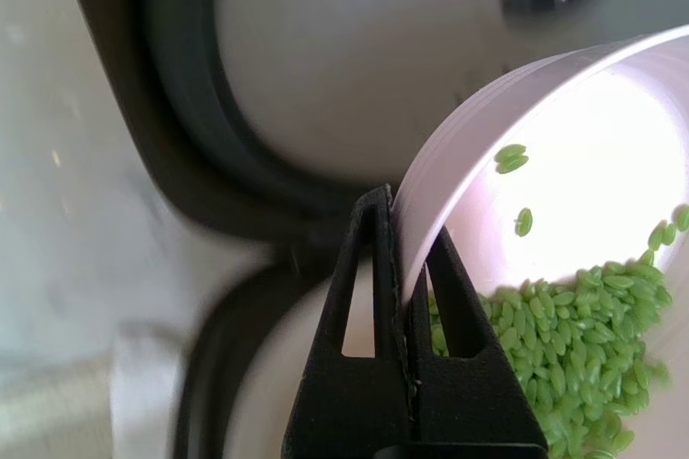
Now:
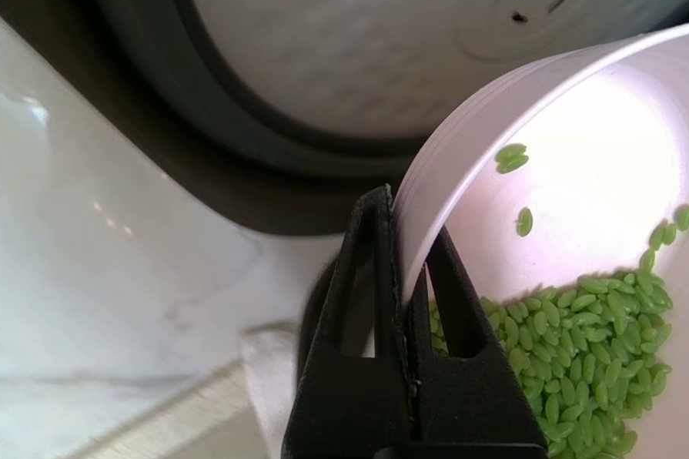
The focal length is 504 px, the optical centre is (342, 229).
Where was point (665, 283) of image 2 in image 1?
moved
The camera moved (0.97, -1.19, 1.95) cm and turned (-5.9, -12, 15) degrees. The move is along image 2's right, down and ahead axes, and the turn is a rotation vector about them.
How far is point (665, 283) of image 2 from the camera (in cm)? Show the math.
In image 1: it moved, so can't triangulate
Depth by eye ≈ 17.3 cm
